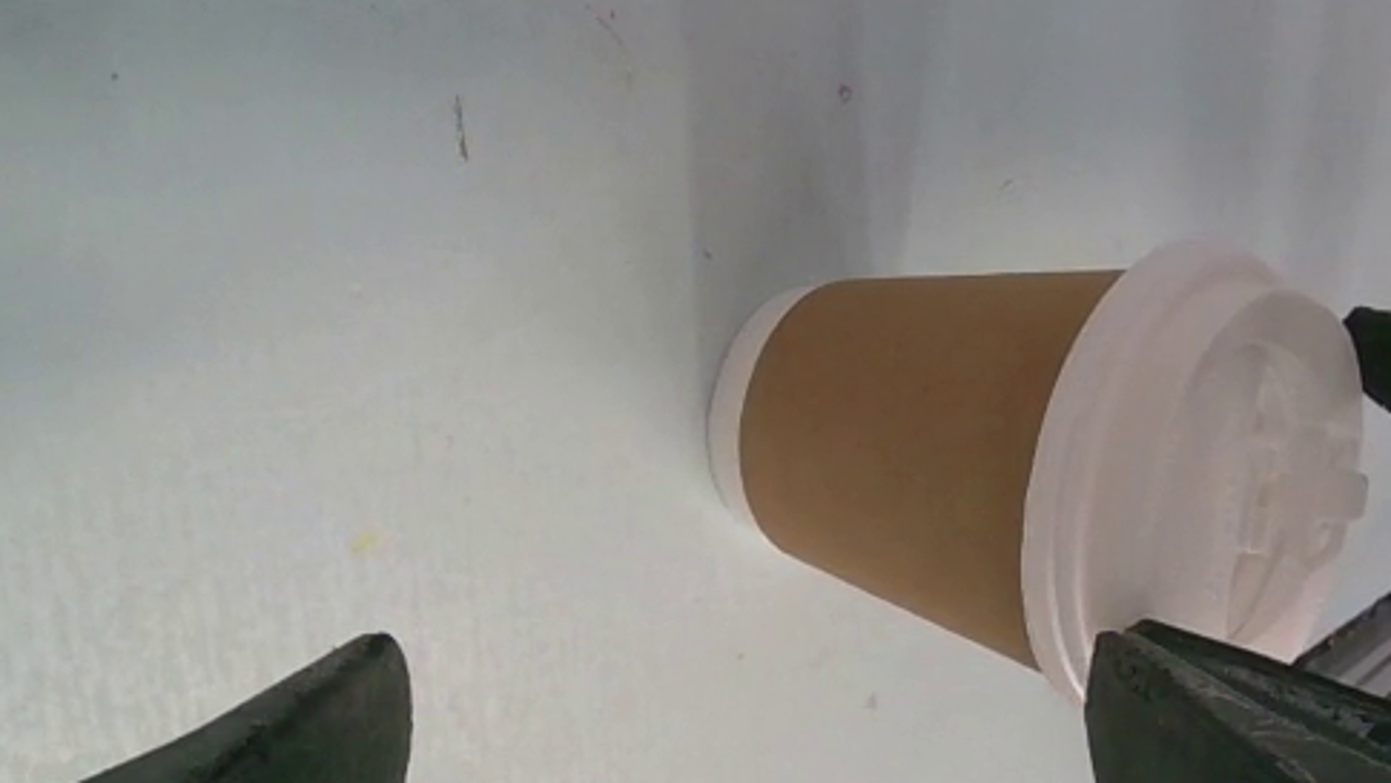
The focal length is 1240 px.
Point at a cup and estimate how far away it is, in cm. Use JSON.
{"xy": [1042, 448], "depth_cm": 20.8}
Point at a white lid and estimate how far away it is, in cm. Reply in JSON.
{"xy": [1194, 506], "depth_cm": 22.1}
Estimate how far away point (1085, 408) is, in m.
0.21
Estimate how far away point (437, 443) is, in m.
0.23
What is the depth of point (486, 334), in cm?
22.9
